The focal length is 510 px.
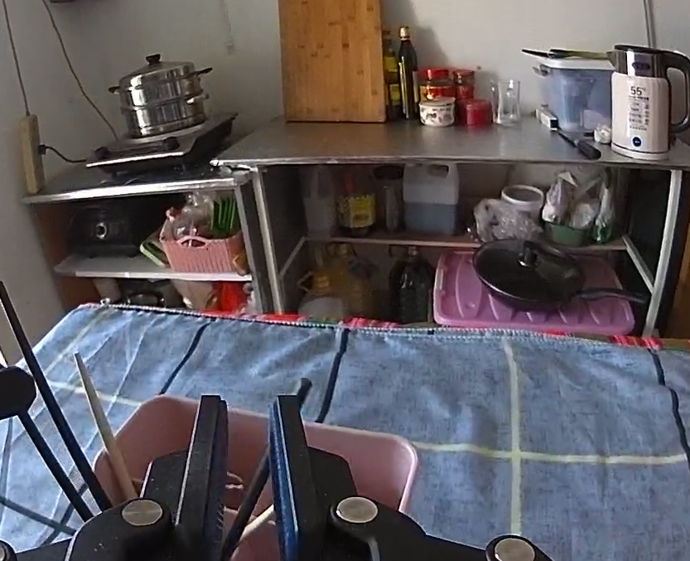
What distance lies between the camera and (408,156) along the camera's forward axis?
1.086m

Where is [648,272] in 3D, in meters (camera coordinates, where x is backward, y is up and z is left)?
(-1.164, 0.023, -0.801)

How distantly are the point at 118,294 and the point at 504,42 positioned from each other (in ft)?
4.701

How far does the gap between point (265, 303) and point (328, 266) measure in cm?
31.0

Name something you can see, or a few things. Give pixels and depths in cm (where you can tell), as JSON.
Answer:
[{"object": "wooden chopstick", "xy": [103, 425], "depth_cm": 22.1}, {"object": "black chopstick", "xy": [248, 512]}]

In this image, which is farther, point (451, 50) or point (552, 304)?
point (451, 50)

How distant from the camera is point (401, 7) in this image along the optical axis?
131.1 centimetres

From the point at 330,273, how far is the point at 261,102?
1.893 feet

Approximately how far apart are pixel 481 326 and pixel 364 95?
70.1 centimetres

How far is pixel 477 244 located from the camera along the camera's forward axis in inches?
54.89

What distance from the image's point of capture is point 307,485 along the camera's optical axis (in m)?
0.086

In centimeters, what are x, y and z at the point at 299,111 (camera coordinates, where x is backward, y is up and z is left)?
(-145.3, 50.0, 12.3)

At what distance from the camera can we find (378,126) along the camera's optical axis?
1349 millimetres

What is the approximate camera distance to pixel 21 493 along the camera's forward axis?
0.341 m

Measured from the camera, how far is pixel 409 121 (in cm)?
138.2

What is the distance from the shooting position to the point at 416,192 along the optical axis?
142.9cm

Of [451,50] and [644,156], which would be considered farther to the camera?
[451,50]

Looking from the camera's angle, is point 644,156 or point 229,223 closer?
point 644,156
